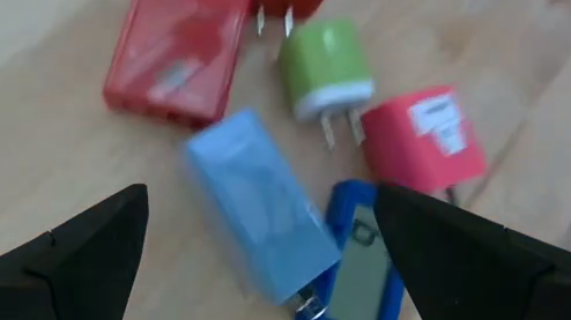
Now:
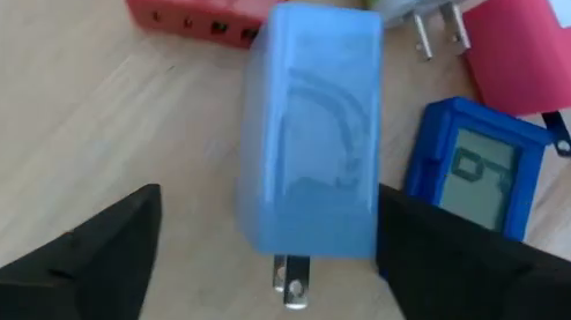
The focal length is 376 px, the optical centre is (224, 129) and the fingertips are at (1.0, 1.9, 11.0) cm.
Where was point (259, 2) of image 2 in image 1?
[204, 102]
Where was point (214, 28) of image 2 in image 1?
[169, 116]
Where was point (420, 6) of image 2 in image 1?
[326, 110]
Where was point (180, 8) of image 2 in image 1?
[144, 102]
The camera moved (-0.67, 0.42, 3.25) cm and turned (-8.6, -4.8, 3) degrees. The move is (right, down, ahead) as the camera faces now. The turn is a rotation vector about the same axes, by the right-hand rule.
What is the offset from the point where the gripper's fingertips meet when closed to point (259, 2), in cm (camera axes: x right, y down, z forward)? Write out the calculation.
In image 1: (204, 102)
Lens distortion: small
Without the rotation = (204, 102) rotated by (8.6, 4.8, -3) degrees = (233, 45)
Shift in y = 45 - 2 = 43 px
Pixels from centre = 45 - 129 = -84 px
Depth = (focal length · move down - pixels from centre · move ahead) / shift = (376 · 0.42 - (-84) · 3.25) / 43 = (157.92 - (-273)) / 43 = 430.92 / 43 = 10.0 cm
Right of the camera = (x - centre x) · depth / focal length = (259 - 224) · 10.0 / 376 = 0.9 cm
Down from the camera = (y - centre y) · depth / focal length = (2 - 129) · 10.0 / 376 = -3.4 cm
Offset = (right, down, depth) - fingertips = (0.9, -3.4, 10.0) - (1.0, 1.9, 11.0) = (-0.1, -5.3, -1.0) cm
Would the fingertips close on that exact spot? no
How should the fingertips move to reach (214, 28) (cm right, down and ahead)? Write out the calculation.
In image 1: (169, 116)
Lens distortion: small
Without the rotation = (169, 116) rotated by (8.6, 4.8, -3) degrees = (198, 61)
Shift in y = 61 - 28 = 33 px
Pixels from centre = 61 - 129 = -68 px
Depth = (focal length · move down - pixels from centre · move ahead) / shift = (376 · 0.42 - (-68) · 3.25) / 33 = (157.92 - (-221)) / 33 = 378.92 / 33 = 11.5 cm
Right of the camera = (x - centre x) · depth / focal length = (214 - 224) · 11.5 / 376 = -0.3 cm
Down from the camera = (y - centre y) · depth / focal length = (28 - 129) · 11.5 / 376 = -3.1 cm
Offset = (right, down, depth) - fingertips = (-0.3, -3.1, 11.5) - (1.0, 1.9, 11.0) = (-1.3, -5.0, 0.5) cm
Would the fingertips close on that exact spot? no
